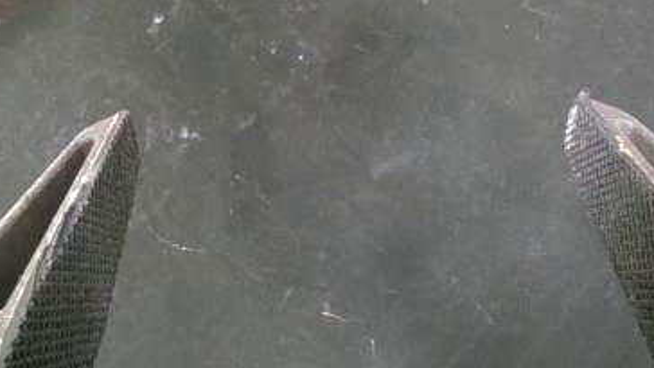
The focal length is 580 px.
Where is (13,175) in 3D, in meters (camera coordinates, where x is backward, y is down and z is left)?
(-0.260, -0.004, 0.144)

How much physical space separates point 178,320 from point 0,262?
18.6cm

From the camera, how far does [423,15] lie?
274mm

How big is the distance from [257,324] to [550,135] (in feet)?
0.52

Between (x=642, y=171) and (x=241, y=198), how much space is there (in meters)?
0.19

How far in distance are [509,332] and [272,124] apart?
14.1 centimetres

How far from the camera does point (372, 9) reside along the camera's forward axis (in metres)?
0.27

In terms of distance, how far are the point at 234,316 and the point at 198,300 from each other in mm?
18

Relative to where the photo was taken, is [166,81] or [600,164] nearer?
[600,164]

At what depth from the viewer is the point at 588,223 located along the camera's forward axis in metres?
0.27

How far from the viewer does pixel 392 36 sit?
272 mm

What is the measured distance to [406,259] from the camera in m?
0.27

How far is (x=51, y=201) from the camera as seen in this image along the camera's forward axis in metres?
0.09

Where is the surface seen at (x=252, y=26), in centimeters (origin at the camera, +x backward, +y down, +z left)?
(-27.1, -7.5, 3.5)

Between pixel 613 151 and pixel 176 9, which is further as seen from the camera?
pixel 176 9

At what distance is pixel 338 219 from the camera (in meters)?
0.27

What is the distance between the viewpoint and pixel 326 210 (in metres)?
0.27

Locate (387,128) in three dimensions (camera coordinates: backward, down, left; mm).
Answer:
(-269, -26, -28)

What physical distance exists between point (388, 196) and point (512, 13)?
106 millimetres

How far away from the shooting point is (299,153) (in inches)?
10.52
